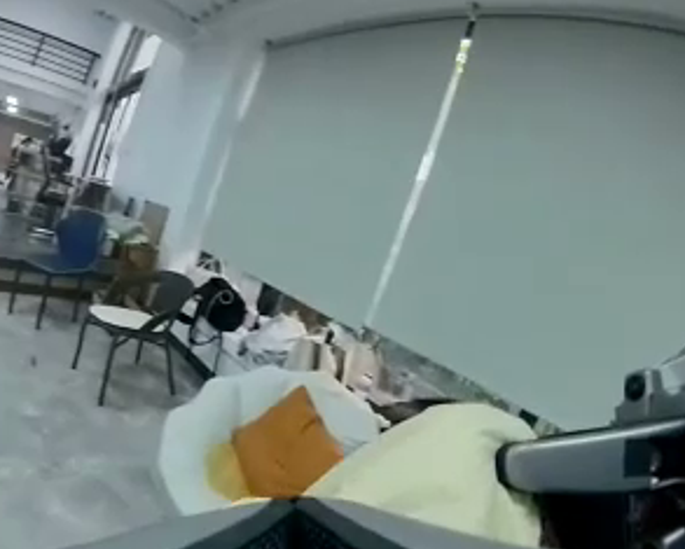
The camera's distance to the point at (562, 213) comes out to 1.32 m.
The distance from the point at (118, 164) to the point at (599, 328) is 4.60 m.
Between the point at (10, 435) and the point at (363, 155), the lens is nearest to the point at (10, 435).
The camera's distance to the point at (118, 164) comes out to 3.66 m.
Going straight from the point at (393, 218) to the point at (363, 155) covers 0.44 m.
